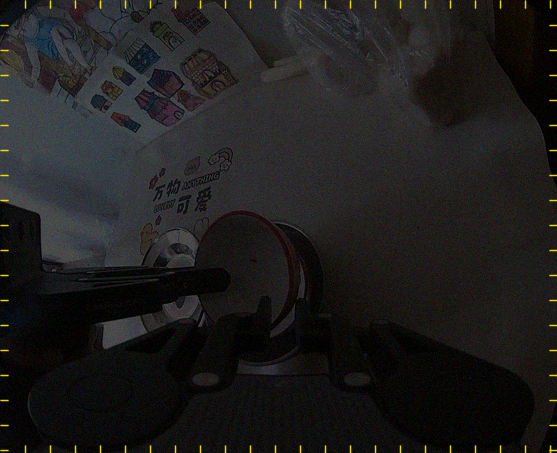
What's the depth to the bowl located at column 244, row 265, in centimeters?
18.2 cm.
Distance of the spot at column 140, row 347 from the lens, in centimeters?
6.9 cm.
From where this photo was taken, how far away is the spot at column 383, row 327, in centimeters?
8.4 cm.
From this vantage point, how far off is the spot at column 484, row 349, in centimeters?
14.8 cm.
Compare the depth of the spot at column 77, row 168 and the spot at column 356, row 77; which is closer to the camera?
The spot at column 356, row 77.
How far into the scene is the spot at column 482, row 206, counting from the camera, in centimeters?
17.7 cm.
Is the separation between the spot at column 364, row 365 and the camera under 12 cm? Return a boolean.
True
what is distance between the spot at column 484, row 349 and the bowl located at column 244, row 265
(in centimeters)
20.8 cm.
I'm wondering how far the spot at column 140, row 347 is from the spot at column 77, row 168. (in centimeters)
88.2 cm.
